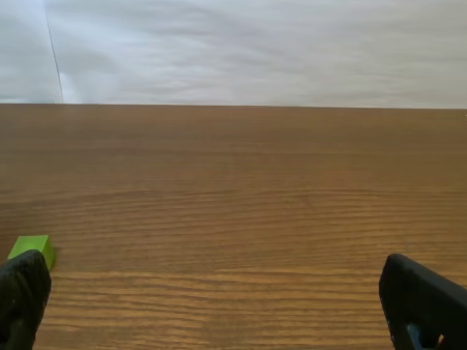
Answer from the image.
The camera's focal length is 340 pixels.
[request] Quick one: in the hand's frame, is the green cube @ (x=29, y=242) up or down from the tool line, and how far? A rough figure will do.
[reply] It's 131 mm down in the gripper's frame.
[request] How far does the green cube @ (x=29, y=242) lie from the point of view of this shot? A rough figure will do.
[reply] Depth: 305 mm.
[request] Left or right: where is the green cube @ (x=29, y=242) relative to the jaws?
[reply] Left!
